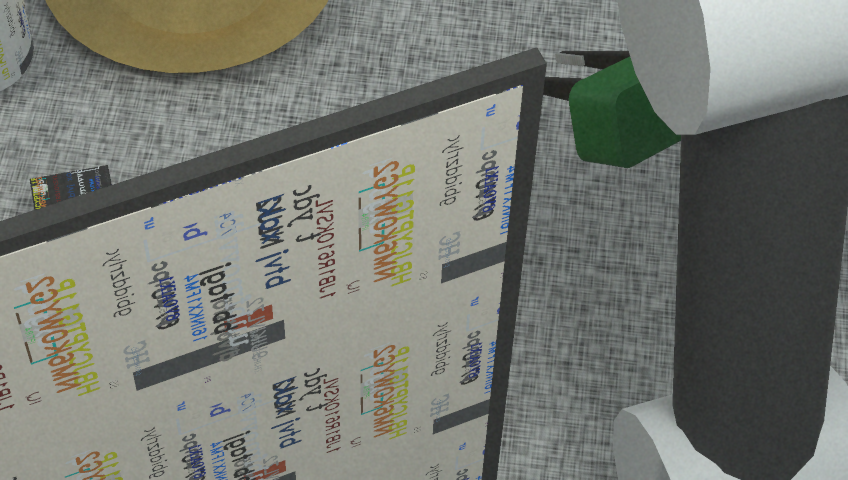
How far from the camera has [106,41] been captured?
1225mm

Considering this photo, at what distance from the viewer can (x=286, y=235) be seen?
68.3cm

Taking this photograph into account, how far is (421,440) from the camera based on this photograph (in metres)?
0.86

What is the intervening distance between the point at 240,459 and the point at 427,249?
142mm

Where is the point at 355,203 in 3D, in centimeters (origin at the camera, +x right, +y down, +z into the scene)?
(-2.5, -1.3, 68.5)

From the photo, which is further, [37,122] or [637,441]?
[37,122]

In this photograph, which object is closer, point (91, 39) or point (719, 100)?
point (719, 100)

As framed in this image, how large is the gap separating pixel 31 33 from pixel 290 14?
0.17 meters

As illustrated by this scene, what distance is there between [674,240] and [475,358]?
37.1cm

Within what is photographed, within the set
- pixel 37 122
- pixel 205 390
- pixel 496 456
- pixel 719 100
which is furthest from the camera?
pixel 37 122

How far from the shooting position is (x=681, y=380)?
0.86m

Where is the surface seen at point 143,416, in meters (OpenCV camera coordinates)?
(-0.112, 0.070, 0.744)

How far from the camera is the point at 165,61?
47.86 inches

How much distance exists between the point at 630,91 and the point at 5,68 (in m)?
0.44

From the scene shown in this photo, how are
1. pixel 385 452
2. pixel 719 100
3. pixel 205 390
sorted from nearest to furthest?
pixel 719 100 → pixel 205 390 → pixel 385 452

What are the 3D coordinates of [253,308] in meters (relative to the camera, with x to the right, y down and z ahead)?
(-0.065, 0.026, 0.714)

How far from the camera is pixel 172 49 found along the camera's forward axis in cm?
122.6

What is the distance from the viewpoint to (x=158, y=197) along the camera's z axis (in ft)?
2.08

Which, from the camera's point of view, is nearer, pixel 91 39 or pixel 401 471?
pixel 401 471

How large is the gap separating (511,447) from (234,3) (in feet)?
1.23

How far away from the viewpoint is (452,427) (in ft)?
2.84

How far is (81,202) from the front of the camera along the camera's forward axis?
0.63m

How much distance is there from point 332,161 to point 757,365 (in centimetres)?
25.9
